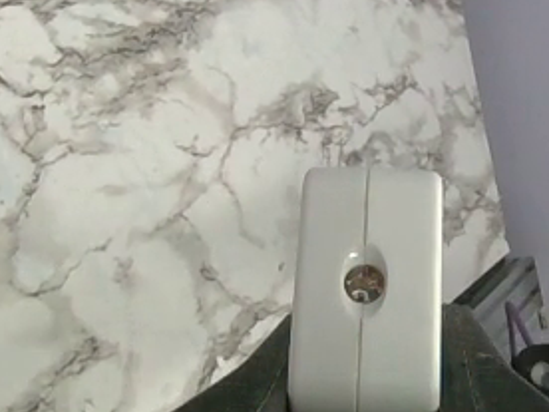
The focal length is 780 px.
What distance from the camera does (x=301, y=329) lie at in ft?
0.33

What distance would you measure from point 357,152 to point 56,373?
31.0cm

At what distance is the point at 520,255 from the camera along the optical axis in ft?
2.89

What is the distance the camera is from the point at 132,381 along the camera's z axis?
0.41m

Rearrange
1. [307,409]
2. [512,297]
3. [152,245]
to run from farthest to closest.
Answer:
[512,297]
[152,245]
[307,409]

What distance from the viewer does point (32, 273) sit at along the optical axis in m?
0.37

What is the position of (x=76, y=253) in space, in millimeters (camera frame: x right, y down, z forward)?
(-91, 23, 389)

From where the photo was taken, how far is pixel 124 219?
0.41 m

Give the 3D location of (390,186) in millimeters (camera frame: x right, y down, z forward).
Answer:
(16, -3, 105)

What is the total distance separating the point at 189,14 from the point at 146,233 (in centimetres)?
13.6

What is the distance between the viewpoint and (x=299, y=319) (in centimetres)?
10.2

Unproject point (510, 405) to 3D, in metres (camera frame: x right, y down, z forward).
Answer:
(0.029, 0.025, 0.092)

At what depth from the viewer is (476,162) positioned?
804 mm

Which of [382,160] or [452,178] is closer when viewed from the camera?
[382,160]

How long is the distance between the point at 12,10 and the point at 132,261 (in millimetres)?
130

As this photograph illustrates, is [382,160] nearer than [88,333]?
No

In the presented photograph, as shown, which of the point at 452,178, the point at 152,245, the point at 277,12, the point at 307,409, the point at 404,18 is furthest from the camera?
the point at 452,178

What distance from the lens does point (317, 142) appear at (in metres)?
0.57

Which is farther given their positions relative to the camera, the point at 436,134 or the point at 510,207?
the point at 510,207

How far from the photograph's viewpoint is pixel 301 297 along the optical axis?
10.3 centimetres

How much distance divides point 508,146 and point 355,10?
31.2 cm

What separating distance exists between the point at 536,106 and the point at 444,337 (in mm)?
765

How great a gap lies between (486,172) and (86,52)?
524mm
